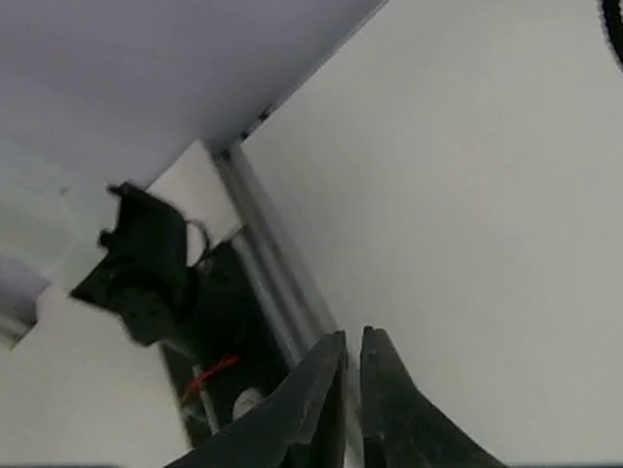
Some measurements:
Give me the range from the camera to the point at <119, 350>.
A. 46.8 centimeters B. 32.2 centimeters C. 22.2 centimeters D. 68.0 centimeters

D

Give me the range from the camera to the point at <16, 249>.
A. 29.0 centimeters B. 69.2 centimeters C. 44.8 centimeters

C

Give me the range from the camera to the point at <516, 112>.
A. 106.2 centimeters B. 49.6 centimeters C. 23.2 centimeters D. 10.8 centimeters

B

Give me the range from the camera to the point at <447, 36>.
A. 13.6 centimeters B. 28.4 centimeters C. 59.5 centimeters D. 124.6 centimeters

C

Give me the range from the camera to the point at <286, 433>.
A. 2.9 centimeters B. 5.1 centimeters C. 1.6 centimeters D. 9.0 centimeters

D

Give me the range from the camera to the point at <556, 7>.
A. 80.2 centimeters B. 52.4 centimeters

B

